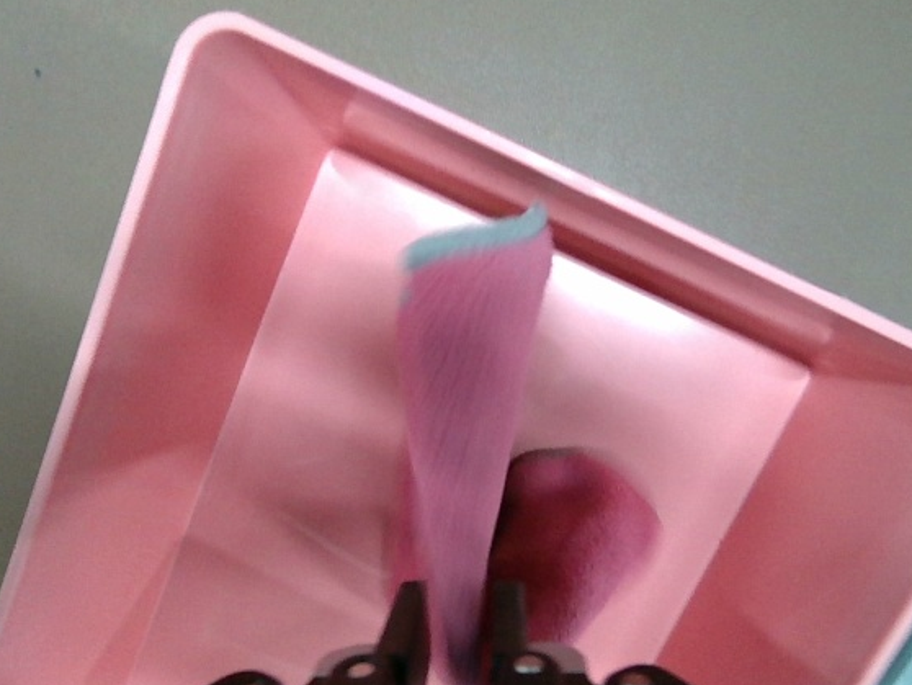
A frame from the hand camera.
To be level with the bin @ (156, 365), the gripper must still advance 4 centimetres.
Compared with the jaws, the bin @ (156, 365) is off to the left.
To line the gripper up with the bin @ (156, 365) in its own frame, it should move 10 centimetres left and 6 centimetres up.
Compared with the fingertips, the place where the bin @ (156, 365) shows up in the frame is higher.
